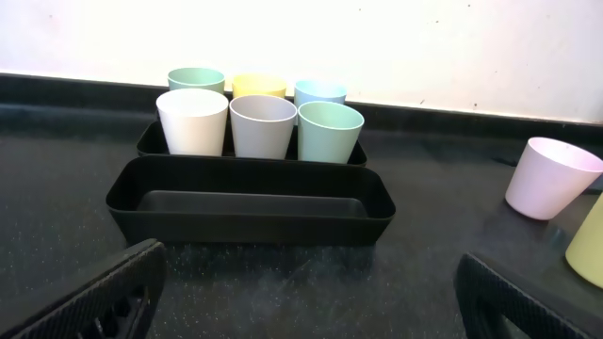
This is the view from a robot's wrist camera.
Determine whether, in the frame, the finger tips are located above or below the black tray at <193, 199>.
Below

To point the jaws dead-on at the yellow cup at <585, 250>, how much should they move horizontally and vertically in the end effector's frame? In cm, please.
Right by 27.6 cm; down by 13.0 cm

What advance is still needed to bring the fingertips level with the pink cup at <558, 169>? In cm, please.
24.4 cm

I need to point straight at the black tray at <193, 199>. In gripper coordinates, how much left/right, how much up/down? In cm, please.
Left by 12.2 cm; down by 10.0 cm

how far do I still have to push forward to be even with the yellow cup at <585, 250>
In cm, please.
18.0 cm

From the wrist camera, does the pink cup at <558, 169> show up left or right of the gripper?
Right

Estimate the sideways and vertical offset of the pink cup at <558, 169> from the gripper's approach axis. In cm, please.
Right by 27.3 cm; down by 7.3 cm

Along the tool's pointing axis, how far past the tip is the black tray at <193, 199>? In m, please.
0.201 m

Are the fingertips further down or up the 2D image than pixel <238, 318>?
Up

